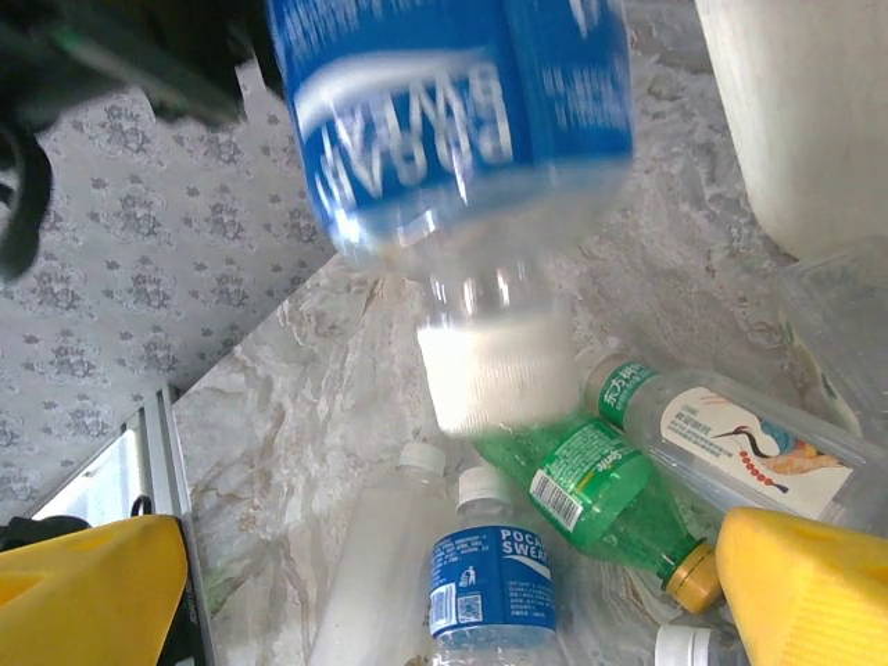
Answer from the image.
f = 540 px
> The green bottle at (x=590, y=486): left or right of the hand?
right
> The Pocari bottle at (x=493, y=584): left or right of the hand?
right
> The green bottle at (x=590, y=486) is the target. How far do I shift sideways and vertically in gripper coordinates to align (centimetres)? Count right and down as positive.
7.0, 10.9
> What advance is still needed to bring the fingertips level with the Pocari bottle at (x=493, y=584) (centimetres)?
11.2
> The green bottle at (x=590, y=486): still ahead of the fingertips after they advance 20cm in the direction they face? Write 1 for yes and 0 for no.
0
